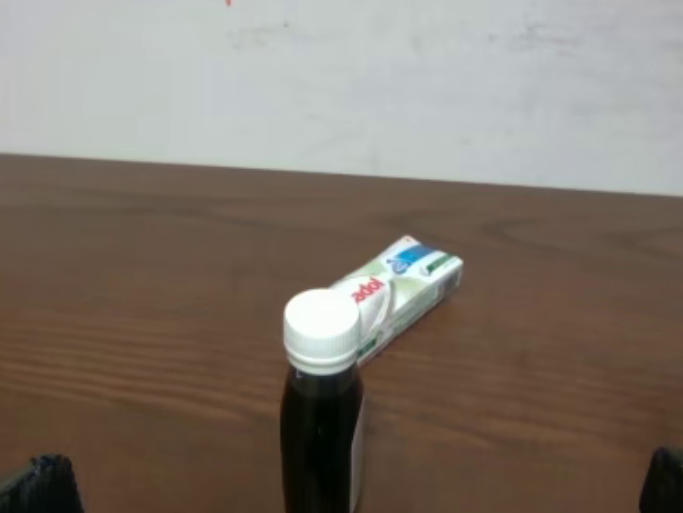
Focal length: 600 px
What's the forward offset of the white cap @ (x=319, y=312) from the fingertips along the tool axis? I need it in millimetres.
130mm

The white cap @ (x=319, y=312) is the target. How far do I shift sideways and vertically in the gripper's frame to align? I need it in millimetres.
left by 10mm, down by 44mm

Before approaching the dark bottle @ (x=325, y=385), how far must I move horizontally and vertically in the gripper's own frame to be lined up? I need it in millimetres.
left by 8mm, down by 71mm

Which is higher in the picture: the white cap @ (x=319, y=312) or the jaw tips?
the white cap @ (x=319, y=312)

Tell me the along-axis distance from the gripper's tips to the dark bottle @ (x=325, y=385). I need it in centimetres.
11.9cm

